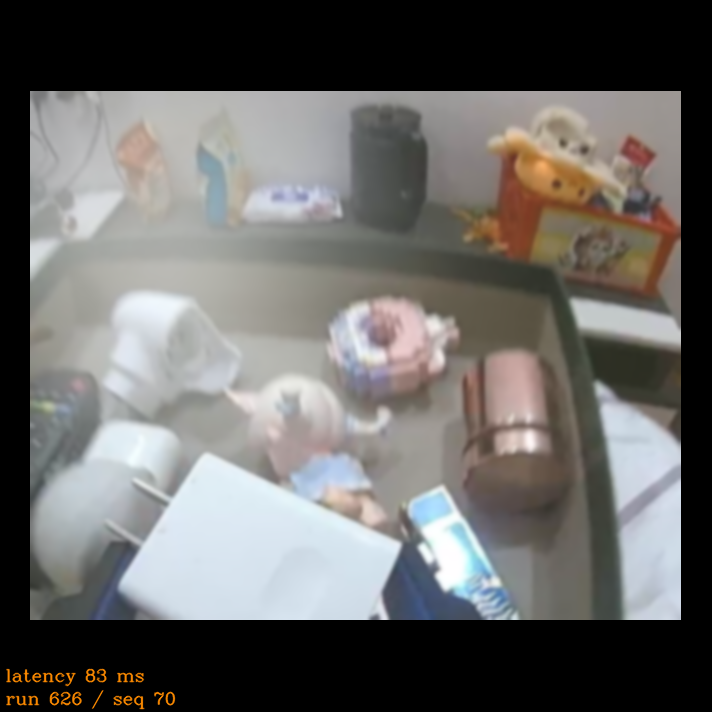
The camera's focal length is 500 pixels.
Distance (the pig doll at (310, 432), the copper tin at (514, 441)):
0.077 m
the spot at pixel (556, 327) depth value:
0.228 m
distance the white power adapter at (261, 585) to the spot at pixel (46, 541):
0.079 m
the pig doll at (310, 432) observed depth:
0.183 m
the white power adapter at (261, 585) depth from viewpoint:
0.091 m
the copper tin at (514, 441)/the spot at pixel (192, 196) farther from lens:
the spot at pixel (192, 196)
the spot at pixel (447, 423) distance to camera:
0.232 m
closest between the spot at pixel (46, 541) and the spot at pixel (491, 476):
the spot at pixel (46, 541)
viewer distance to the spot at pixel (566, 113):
0.695 m
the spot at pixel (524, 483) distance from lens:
0.183 m
